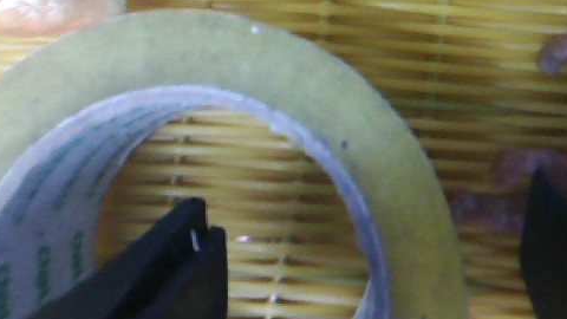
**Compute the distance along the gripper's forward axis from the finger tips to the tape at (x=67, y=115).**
Around 0.6 centimetres forward.

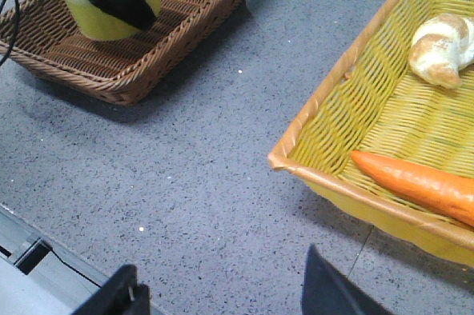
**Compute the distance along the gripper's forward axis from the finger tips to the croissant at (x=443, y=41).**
Around 32.4 centimetres forward.

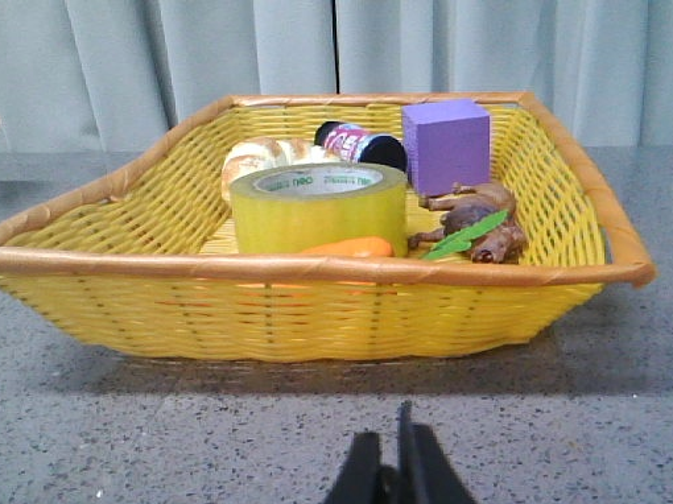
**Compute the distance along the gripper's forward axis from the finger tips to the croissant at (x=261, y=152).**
Around 40.3 centimetres forward.

